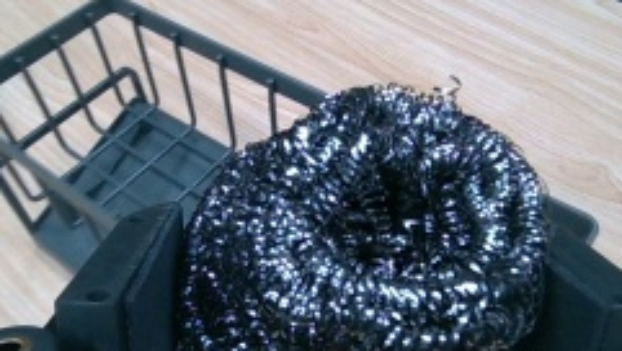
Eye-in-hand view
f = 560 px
pixel (607, 135) vs pixel (112, 138) farther	pixel (607, 135)
distance from camera to pixel (259, 47) (m)	0.40
pixel (574, 11) observed depth (m)	0.42
distance from pixel (50, 156) to pixel (491, 81) (m)	0.28
depth of pixel (491, 81) (m)	0.38
